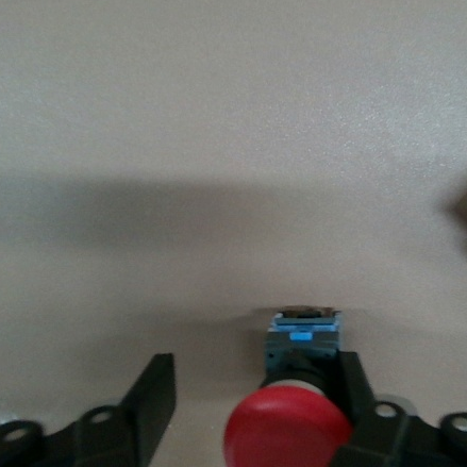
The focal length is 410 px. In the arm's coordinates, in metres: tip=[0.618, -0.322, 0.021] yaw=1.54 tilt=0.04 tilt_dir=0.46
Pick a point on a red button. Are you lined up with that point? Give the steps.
Red button: pixel (289, 431)
Spot straight below the gripper: (257, 372)
Gap right in the image ≈ 0.012 m
Gap up in the image ≈ -0.001 m
Image right, in the arm's axes = (cos(yaw), sin(yaw)) = (cos(1.54), sin(1.54)) = (0.031, 1.000)
Image up, in the arm's axes = (-sin(yaw), cos(yaw)) = (-1.000, 0.031)
Move = gap right × image right + gap up × image up = 0.012 × (0.031, 1.000) + (-0.001) × (-1.000, 0.031) = (0.001, 0.012) m
New position = tip + move = (0.618, -0.322) + (0.001, 0.012) = (0.619, -0.310) m
Distance to move = √(0.001² + 0.012²) = 0.012 m
Lined up (within 0.02 m)? 0.012 < 0.02, so yes
